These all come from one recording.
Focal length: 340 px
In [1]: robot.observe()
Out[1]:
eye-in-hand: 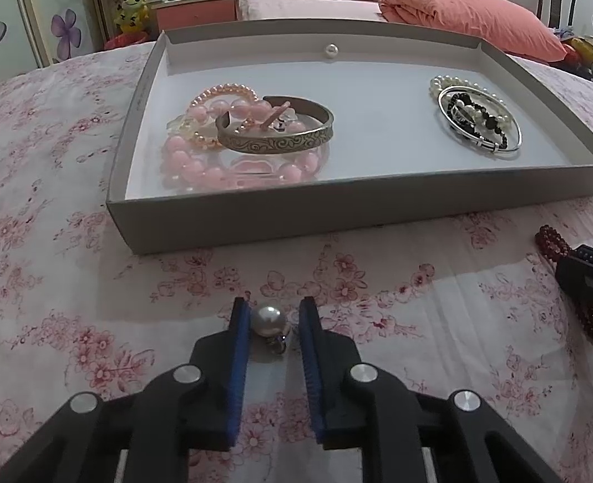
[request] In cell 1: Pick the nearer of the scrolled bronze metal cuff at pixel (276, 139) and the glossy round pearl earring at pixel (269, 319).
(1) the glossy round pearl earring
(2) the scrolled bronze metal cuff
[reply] (1) the glossy round pearl earring
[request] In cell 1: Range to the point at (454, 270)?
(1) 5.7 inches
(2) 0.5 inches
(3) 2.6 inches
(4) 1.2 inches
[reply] (1) 5.7 inches
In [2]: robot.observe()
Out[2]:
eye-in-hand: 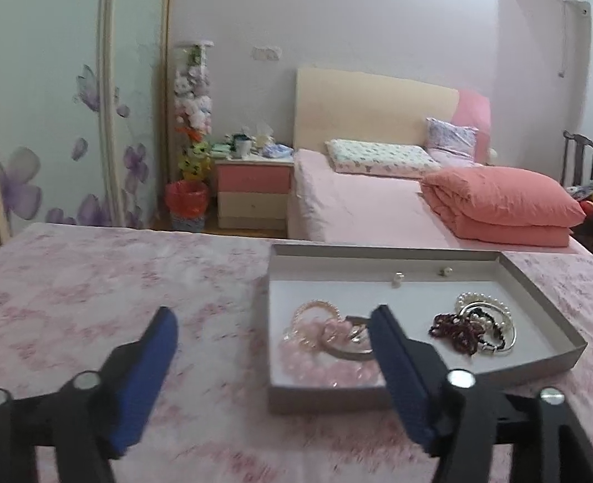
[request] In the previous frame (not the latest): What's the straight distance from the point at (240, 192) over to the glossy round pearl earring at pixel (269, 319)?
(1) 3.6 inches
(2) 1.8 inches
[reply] (2) 1.8 inches
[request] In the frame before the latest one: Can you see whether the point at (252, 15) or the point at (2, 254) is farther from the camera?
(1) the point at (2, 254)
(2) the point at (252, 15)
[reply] (2) the point at (252, 15)
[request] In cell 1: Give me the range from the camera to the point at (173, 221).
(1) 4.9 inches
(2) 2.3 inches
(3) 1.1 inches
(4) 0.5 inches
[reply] (1) 4.9 inches
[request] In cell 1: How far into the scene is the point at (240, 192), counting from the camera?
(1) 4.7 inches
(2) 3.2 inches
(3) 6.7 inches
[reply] (1) 4.7 inches
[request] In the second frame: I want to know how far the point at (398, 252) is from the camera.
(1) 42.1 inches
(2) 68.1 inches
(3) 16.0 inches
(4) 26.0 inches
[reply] (3) 16.0 inches
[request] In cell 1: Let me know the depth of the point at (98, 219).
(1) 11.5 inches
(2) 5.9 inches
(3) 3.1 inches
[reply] (2) 5.9 inches
